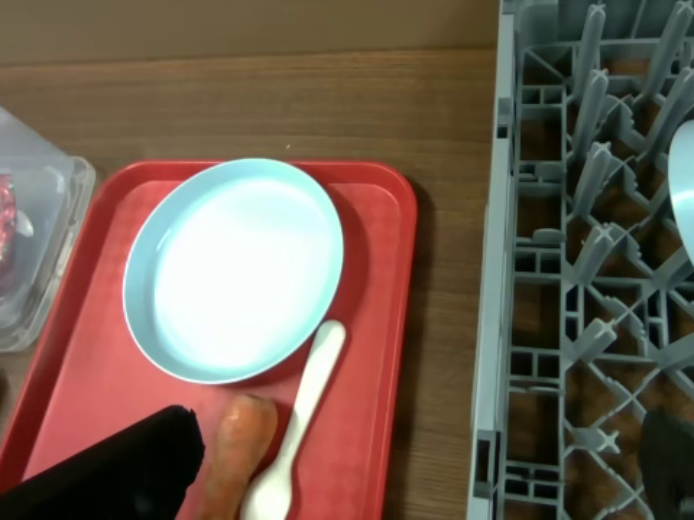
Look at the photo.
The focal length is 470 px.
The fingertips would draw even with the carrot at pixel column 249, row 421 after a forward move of 0.158 m.
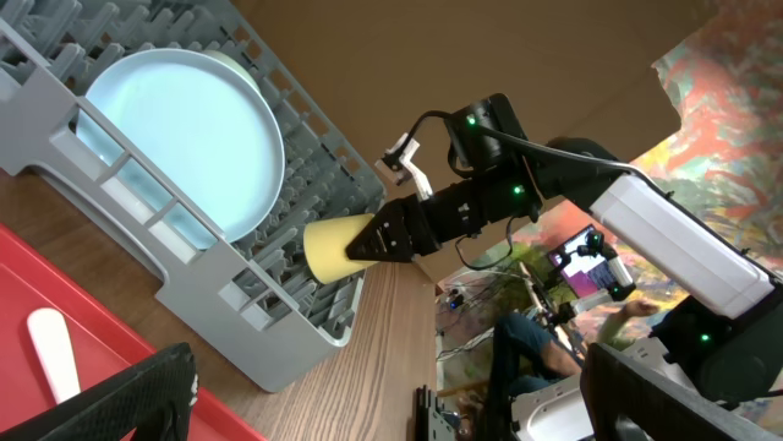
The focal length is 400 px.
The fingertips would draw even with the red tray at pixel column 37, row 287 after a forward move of 0.176 m.
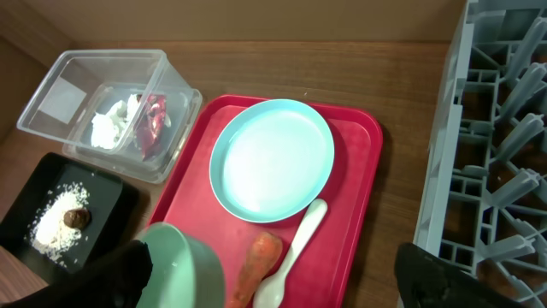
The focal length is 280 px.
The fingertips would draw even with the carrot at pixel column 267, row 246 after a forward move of 0.172 m.
